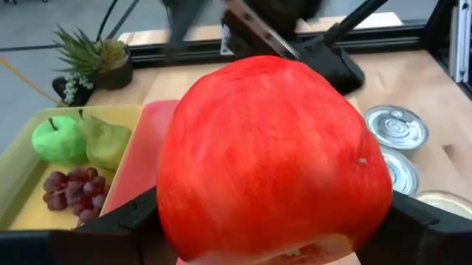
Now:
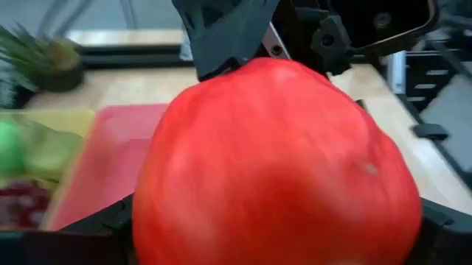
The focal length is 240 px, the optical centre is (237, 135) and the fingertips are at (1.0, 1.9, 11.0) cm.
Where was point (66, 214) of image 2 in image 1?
[120, 199]
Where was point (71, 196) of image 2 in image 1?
[123, 182]
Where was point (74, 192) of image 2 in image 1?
[127, 180]
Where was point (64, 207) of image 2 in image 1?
[118, 192]
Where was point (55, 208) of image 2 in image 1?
[112, 193]
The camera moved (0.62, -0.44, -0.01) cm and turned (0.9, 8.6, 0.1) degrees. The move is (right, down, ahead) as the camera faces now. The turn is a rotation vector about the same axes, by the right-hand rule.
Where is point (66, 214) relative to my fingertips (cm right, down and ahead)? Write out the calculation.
Match in image 1: (120, 199)
Lens distortion: small
With the camera's turn undone = (120, 199) rotated by (-0.9, -8.6, -0.1) degrees = (71, 209)
Disparity in x = 71 - 66 = 5 px, too small to triangulate
Depth by eye ≈ 26.2 cm
Right of the camera ≈ -19.1 cm
Down from the camera ≈ 8.8 cm
Offset = (right, down, depth) - fingertips = (-19.1, 8.8, 26.2) - (1.0, 1.9, 11.0) = (-20.1, 6.9, 15.2) cm
Would closing now pinch that exact spot? no
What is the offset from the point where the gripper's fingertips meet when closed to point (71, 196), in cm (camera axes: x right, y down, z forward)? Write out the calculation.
Match in image 1: (123, 182)
Lens distortion: small
With the camera's turn undone = (123, 182) rotated by (-0.9, -8.6, -0.1) degrees = (75, 191)
Disparity in y = 191 - 196 = -5 px, too small to triangulate
Depth by eye ≈ 27.4 cm
Right of the camera ≈ -19.3 cm
Down from the camera ≈ 7.1 cm
Offset = (right, down, depth) - fingertips = (-19.3, 7.1, 27.4) - (1.0, 1.9, 11.0) = (-20.3, 5.2, 16.4) cm
Would closing now pinch that exact spot? no
